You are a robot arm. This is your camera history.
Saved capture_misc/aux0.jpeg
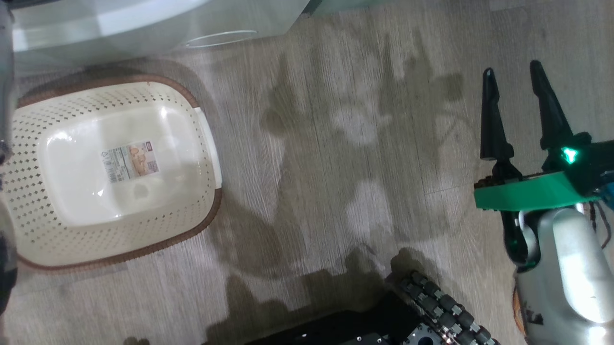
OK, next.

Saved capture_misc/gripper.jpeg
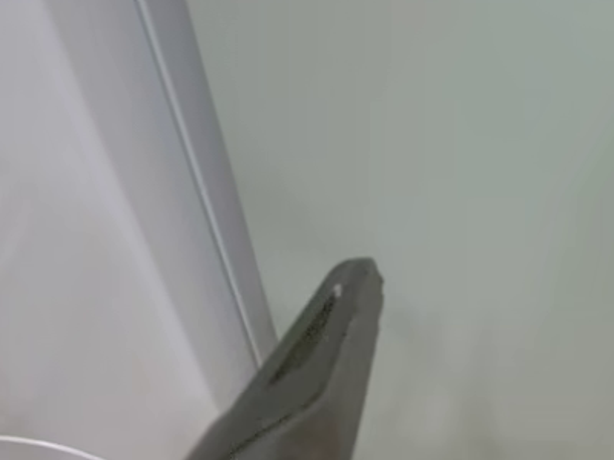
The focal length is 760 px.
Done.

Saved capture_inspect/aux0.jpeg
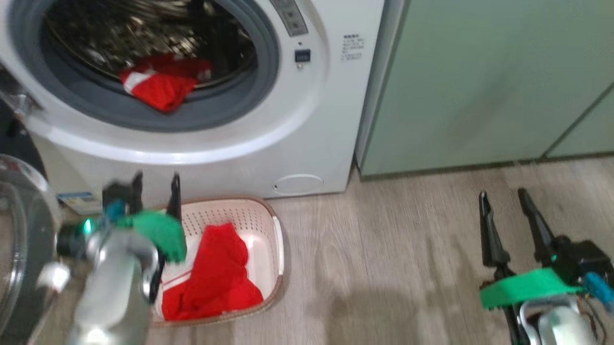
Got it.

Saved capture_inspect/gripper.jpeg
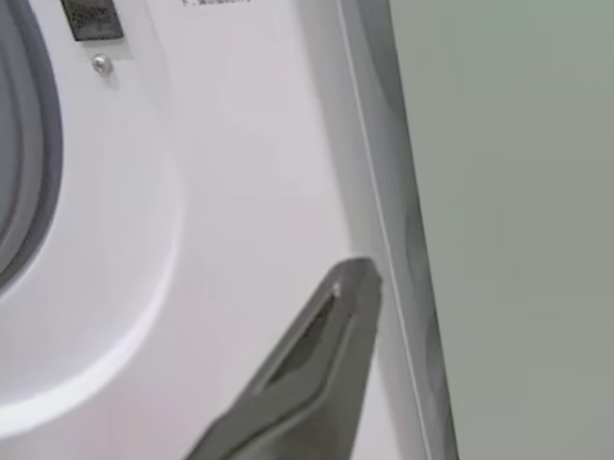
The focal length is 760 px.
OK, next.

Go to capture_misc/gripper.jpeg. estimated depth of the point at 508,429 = 39.8 centimeters.
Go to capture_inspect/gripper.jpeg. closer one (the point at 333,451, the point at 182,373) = The point at 333,451.
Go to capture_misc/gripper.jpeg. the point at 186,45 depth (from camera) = 26.5 centimeters.
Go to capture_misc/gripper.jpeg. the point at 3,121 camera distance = 27.9 centimeters.
